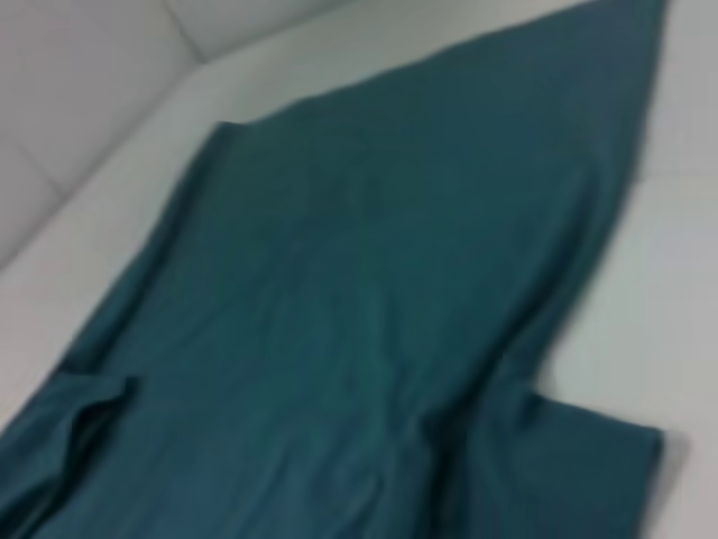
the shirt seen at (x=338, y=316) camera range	45.2 cm
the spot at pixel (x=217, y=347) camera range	50.0 cm
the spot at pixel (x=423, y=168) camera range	54.4 cm
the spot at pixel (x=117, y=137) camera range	109.5 cm
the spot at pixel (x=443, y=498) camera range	31.0 cm
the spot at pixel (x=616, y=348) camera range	32.2 cm
